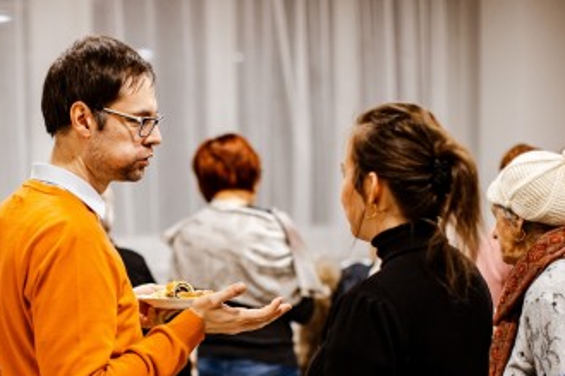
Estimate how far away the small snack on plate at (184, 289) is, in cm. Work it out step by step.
Edges: (160, 288), (209, 291)
True size ≈ 9.4 cm
Apparent size = √((209 − 160)² + (291 − 288)²) = 49 px
Focal length ≈ 950 px
Depth = focal length × true size / apparent size = 950 × 9.4 / 49 = 182.2 cm
